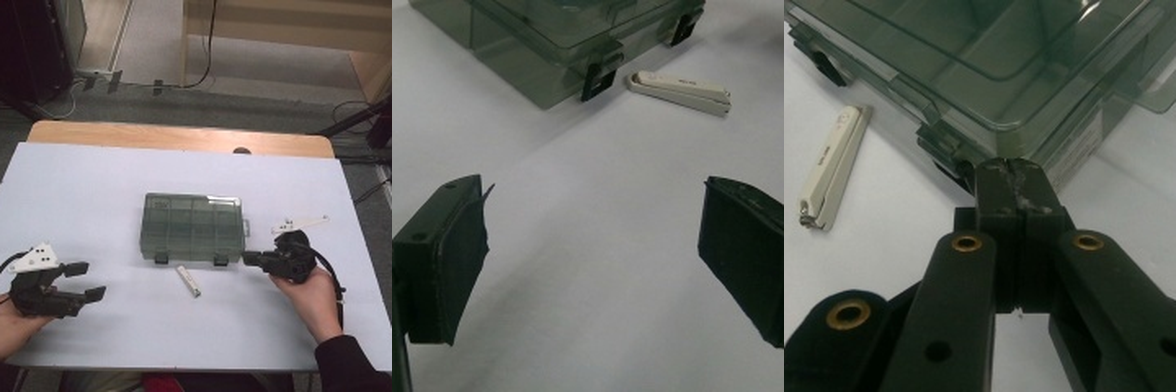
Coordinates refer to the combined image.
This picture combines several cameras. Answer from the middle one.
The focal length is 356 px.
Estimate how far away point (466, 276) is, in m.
0.087
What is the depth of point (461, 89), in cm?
20.0
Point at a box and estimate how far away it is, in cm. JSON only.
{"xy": [562, 38], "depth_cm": 17.3}
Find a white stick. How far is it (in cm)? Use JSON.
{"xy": [680, 89], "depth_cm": 23.3}
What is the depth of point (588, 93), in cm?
20.5
